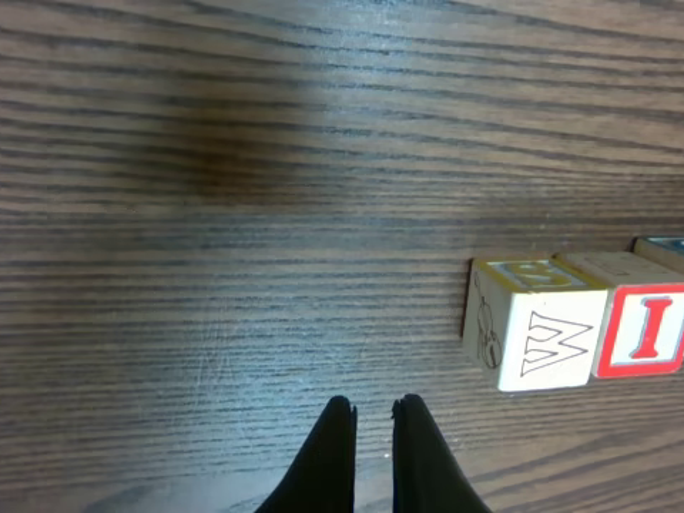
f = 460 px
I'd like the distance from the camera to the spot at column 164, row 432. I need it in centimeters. 15.1 centimeters
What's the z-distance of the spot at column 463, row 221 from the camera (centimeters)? 14.2 centimeters
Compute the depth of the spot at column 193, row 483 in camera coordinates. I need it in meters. 0.159 meters
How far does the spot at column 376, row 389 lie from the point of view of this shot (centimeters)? 15.7 centimeters
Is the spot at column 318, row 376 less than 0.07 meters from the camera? No
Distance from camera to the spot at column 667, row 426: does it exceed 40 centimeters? No
